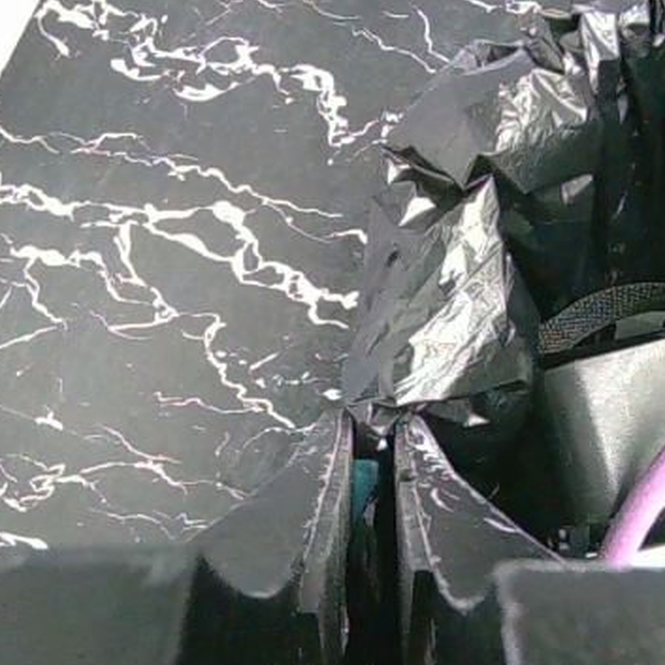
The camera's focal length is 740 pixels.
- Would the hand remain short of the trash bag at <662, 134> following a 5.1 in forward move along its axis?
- nope
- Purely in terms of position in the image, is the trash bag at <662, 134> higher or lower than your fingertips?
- higher
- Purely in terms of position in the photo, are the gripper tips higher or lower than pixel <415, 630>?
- higher
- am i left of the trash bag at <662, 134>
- yep
